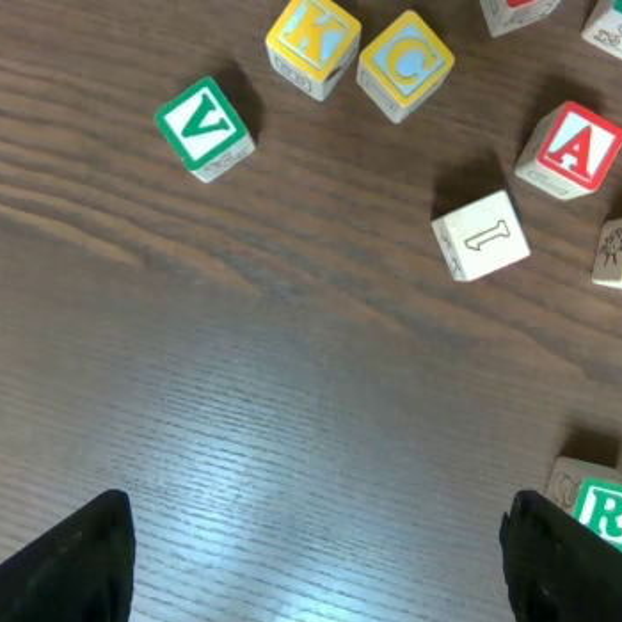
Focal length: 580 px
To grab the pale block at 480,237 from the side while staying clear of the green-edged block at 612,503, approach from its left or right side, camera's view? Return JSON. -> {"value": "left"}
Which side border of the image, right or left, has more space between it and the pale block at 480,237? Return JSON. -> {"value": "left"}
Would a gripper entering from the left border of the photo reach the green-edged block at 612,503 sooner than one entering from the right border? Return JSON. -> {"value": "no"}
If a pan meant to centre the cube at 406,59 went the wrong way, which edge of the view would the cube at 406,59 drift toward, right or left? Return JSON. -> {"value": "right"}
